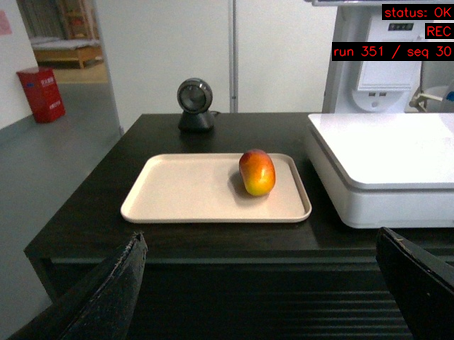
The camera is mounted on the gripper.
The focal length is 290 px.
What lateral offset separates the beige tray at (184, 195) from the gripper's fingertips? 9.5 cm left.
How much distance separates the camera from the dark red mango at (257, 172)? Roughly 46.7 cm.
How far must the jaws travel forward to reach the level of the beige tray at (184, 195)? Roughly 33.6 cm.
